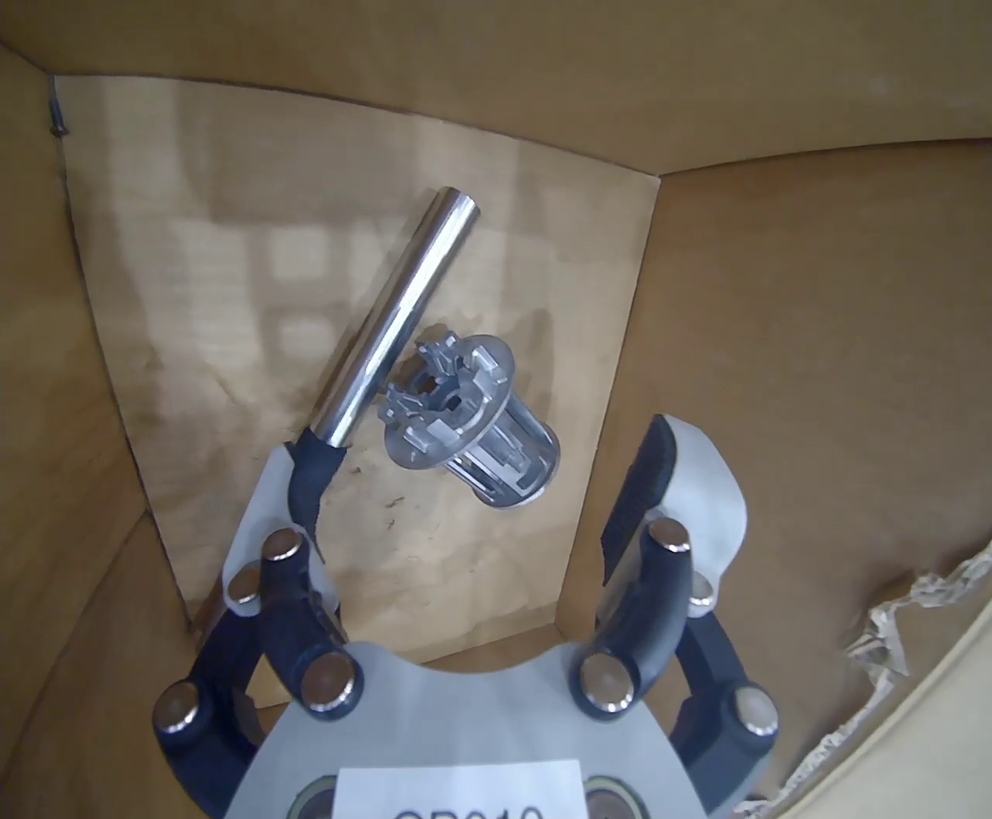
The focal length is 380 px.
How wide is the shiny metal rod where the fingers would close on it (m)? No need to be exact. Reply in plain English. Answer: For the shiny metal rod, the width is 0.02m.
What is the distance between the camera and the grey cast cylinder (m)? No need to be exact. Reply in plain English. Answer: The camera sees the grey cast cylinder at a depth of 0.13m.
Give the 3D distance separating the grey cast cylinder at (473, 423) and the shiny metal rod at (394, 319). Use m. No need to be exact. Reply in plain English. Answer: As the crow flies, the grey cast cylinder to the shiny metal rod is 0.05m.
